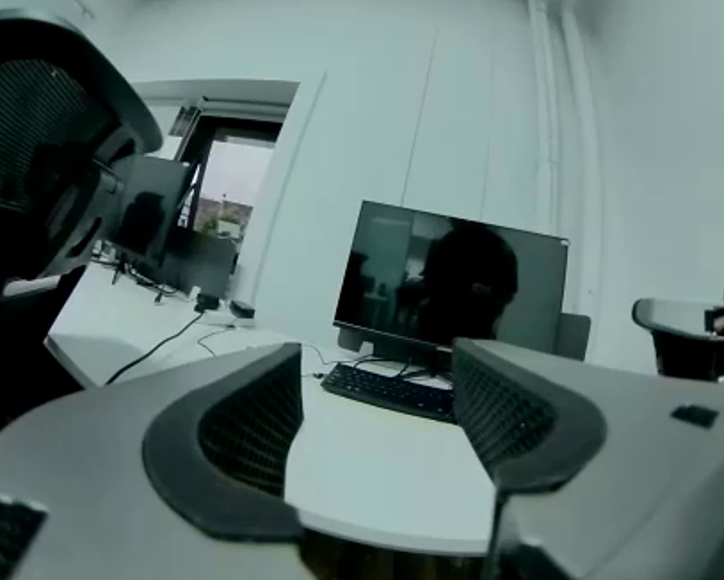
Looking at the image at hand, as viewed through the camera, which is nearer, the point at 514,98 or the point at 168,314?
the point at 168,314

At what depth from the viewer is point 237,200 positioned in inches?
53.43

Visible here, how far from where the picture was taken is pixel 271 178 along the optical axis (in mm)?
970

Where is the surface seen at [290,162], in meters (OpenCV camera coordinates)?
(-0.292, -0.491, 0.967)

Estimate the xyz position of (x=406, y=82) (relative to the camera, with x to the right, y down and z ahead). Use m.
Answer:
(0.183, -0.888, 0.922)

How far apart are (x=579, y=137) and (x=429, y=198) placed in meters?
0.749

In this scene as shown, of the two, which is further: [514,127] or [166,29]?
[166,29]

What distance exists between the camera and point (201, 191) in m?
1.388

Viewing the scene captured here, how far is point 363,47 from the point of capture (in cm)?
93.8

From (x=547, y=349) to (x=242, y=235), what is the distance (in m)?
1.404

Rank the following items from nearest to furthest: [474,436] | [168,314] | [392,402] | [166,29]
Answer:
[474,436] < [392,402] < [168,314] < [166,29]

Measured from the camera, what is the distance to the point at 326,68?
96.1 centimetres

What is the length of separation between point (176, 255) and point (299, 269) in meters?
0.484

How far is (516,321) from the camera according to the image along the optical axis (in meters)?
0.671

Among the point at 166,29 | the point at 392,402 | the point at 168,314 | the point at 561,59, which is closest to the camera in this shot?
the point at 392,402

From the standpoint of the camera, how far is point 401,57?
3.017ft

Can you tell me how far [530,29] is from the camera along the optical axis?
0.824 metres

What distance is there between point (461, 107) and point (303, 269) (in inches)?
36.68

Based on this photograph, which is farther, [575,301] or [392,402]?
[575,301]

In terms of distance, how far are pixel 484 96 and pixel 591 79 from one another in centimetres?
66.9

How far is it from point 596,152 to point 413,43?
983 mm

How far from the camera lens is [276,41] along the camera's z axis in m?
0.989

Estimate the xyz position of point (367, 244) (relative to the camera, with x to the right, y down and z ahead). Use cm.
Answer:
(1.4, -12.4, 73.5)
